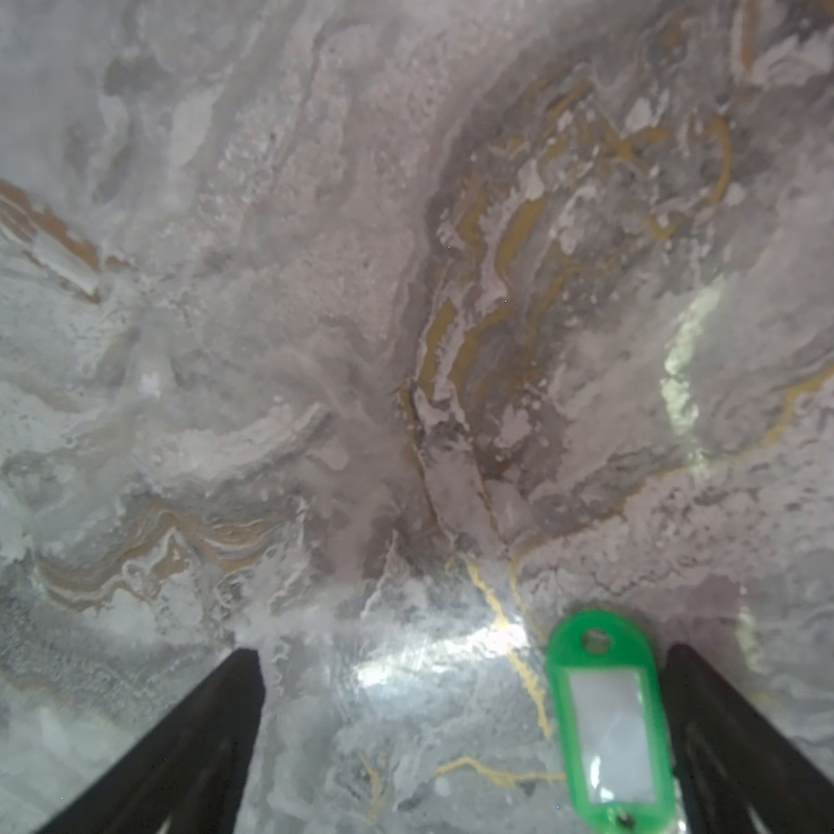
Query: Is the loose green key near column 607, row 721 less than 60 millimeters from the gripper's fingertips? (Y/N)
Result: Y
